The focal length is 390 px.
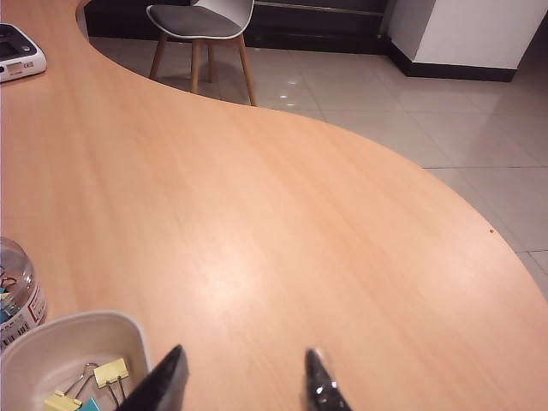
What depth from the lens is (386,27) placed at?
328.5 centimetres

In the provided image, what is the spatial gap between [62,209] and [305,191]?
13.18 inches

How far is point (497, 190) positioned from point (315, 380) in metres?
2.240

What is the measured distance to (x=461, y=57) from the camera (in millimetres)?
3008

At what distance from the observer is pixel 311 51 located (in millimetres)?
3224

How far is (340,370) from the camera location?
1.289 ft

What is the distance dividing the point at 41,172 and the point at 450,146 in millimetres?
2241

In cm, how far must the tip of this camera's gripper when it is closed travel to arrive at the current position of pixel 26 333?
30.3

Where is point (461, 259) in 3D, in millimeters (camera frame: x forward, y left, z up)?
(540, -252, -77)

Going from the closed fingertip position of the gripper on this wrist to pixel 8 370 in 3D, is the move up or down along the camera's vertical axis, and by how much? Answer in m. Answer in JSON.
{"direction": "down", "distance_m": 0.093}

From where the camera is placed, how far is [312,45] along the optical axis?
10.605ft

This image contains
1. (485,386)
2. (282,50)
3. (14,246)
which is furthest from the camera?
(282,50)

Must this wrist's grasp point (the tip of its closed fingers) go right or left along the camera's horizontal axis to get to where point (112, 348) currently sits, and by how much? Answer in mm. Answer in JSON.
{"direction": "left", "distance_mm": 142}

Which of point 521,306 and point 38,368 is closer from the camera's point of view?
point 38,368

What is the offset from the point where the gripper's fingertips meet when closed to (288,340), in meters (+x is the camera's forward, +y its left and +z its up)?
(0.313, -0.020, -0.105)

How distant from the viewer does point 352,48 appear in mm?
3294

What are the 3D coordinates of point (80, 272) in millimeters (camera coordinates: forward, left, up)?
(434, 220, -76)

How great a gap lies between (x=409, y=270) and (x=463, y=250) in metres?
0.103

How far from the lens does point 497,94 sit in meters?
3.017

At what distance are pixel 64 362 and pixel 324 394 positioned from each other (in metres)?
0.346

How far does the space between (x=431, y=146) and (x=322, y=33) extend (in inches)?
60.98

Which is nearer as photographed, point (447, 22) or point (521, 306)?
point (521, 306)

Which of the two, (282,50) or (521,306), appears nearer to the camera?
(521,306)

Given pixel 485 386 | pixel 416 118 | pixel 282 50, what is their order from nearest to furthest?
pixel 485 386, pixel 416 118, pixel 282 50

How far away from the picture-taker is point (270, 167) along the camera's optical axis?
0.638 meters

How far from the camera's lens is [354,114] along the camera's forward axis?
247.4cm

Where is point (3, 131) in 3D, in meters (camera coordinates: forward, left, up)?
(0.604, 0.425, 0.113)
